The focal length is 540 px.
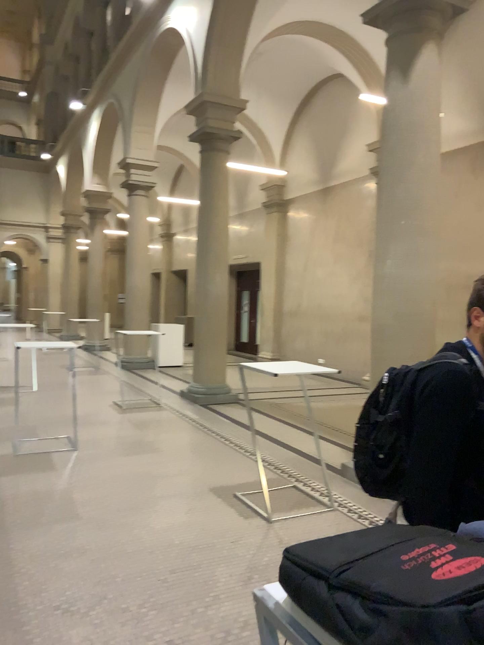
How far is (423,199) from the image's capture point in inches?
180

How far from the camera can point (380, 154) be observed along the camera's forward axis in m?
4.63

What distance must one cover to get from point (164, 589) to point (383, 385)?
194 cm

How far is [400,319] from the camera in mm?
4586

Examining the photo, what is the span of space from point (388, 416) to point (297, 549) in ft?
2.94

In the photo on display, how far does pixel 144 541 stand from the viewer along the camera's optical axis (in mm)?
3510

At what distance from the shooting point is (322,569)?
0.85 m

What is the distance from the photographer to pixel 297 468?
15.6 feet

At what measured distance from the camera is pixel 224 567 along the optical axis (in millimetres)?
3223

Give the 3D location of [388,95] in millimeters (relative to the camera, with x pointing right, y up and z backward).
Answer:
(1269, 1894, -4633)

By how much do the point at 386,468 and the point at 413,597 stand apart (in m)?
1.07

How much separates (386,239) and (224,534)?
270cm

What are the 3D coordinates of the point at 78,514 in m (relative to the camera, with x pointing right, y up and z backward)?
(-1.18, -1.44, -3.90)

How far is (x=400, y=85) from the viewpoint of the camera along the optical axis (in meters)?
4.57

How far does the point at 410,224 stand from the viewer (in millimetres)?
4555

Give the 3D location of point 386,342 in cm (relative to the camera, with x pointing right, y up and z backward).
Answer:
(125, -23, -462)

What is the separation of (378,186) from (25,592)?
3921 mm

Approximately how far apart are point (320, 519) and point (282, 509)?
0.32m
